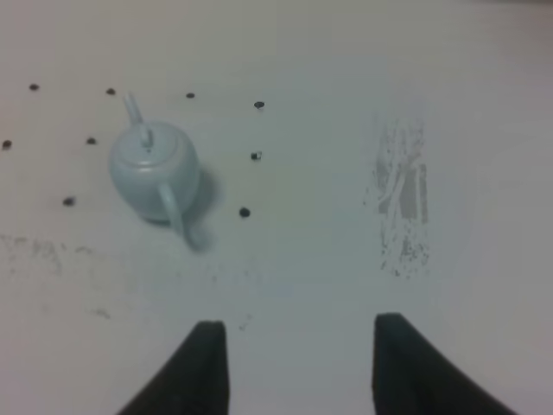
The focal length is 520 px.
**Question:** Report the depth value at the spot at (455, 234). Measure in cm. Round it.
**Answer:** In camera coordinates, the spot at (455, 234) has a depth of 44 centimetres.

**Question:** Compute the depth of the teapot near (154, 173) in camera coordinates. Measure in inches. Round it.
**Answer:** In this image, the depth of the teapot near (154, 173) is roughly 16 inches.

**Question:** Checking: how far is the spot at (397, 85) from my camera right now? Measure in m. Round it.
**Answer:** The spot at (397, 85) has a depth from the camera of 0.56 metres.

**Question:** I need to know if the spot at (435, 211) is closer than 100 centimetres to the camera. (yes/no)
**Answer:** Yes

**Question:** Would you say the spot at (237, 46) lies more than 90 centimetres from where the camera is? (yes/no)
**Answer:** No

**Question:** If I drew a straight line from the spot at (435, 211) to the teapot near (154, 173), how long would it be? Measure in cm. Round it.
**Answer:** The distance of the spot at (435, 211) from the teapot near (154, 173) is about 24 centimetres.

